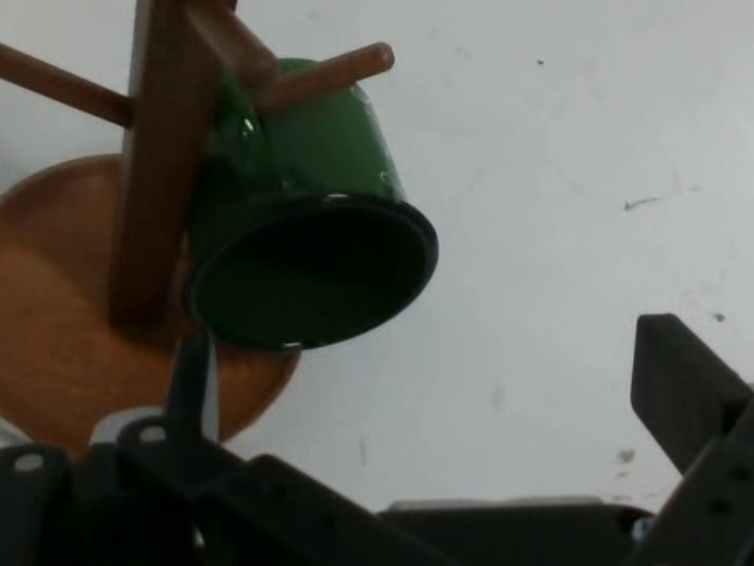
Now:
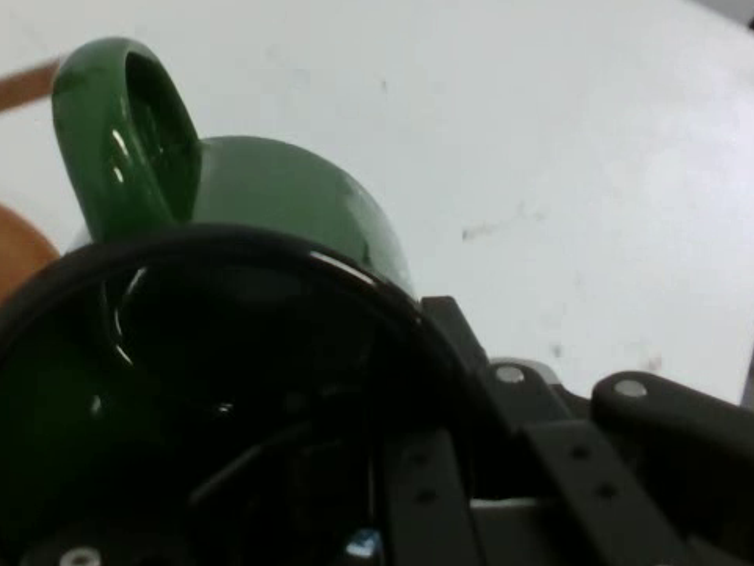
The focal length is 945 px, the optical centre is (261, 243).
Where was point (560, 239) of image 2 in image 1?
[715, 212]
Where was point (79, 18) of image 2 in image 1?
[258, 5]
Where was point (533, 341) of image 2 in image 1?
[697, 307]
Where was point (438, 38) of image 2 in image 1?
[586, 20]
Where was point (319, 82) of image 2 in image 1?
[480, 63]
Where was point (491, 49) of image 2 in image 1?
[637, 31]
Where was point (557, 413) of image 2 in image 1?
on the gripper
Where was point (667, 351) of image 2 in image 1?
out of view
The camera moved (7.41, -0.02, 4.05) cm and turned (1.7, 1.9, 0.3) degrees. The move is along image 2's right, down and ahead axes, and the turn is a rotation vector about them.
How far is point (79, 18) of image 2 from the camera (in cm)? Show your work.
In image 1: (258, 5)
Lens distortion: small
With the camera's turn undone = (258, 5) rotated by (-1.7, -1.9, -0.3) degrees = (226, 35)
Disparity in x = 226 − 79 = 147 px
Pixels from centre = 226 − 261 = -35 px
Depth = (focal length × move right − pixels from centre × move ahead) ÷ disparity = (945 × 7.41 − (-35) × 4.05) ÷ 147 = (7002.45 − (-141.75)) ÷ 147 = 7144.2 ÷ 147 = 48.6 cm
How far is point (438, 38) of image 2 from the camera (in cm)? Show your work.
In image 1: (586, 20)
Lens distortion: small
With the camera's turn undone = (586, 20) rotated by (-1.7, -1.9, -0.3) degrees = (548, 50)
Disparity in x = 548 − 438 = 110 px
Pixels from centre = 548 − 261 = 287 px
Depth = (focal length × move right − pixels from centre × move ahead) ÷ disparity = (945 × 7.41 − 287 × 4.05) ÷ 110 = (7002.45 − 1162.35) ÷ 110 = 5840.1 ÷ 110 = 53.1 cm
